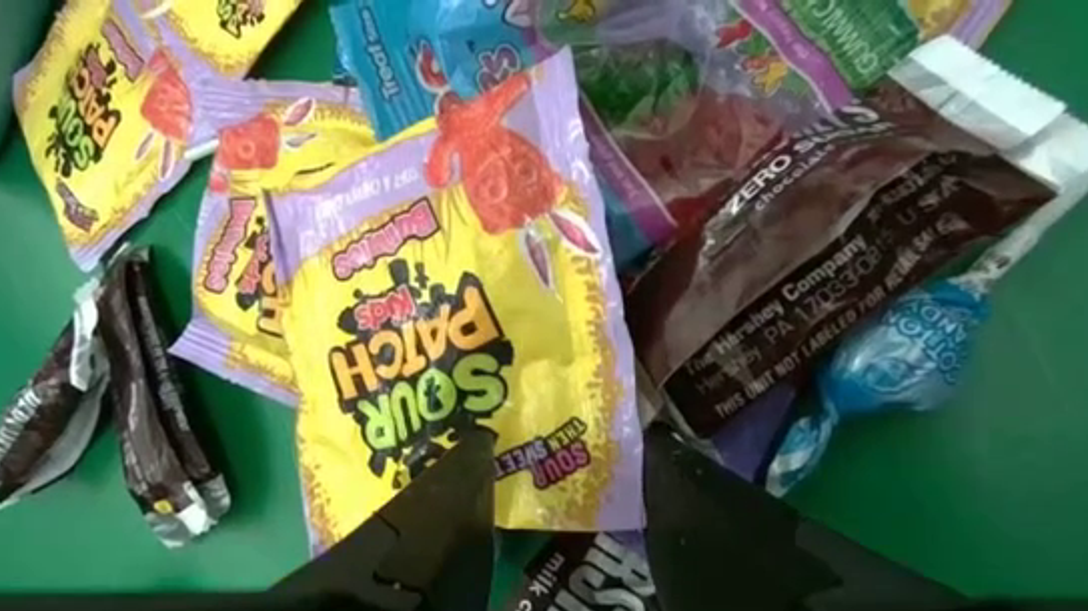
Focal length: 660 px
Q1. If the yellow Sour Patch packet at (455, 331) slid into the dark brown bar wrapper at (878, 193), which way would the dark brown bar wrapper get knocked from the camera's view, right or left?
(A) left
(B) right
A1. B

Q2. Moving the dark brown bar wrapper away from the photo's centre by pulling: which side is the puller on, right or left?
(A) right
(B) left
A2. A

